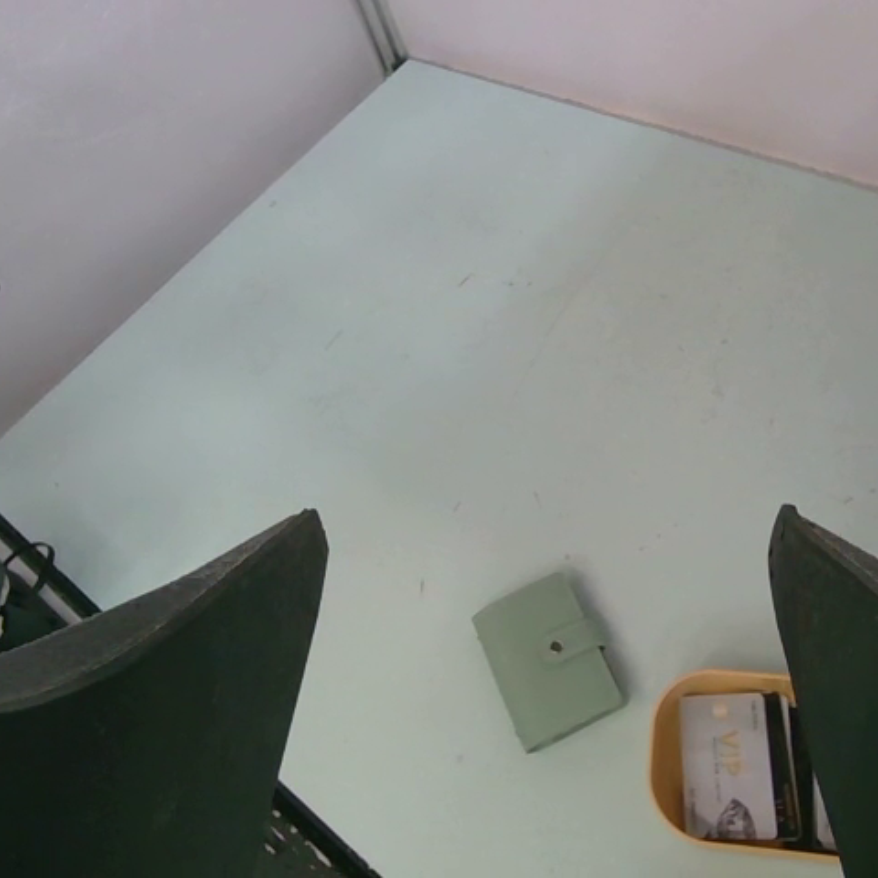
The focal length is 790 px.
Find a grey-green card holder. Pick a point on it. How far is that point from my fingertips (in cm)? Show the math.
Where the fingertips would meet: at (545, 529), depth ≈ 14.9 cm
Grey-green card holder: at (544, 641), depth ≈ 54.8 cm
Forward = object depth - fingertip depth = 54.8 - 14.9 = 39.9 cm
Right of the fingertips ≈ -0.5 cm
Down from the fingertips ≈ 12.3 cm
Total distance = √(forward² + right² + down²) = √(39.9² + (-0.5)² + 12.3²) = 41.8 cm
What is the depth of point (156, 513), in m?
0.704
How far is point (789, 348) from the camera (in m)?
0.663
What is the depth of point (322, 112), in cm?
101.1
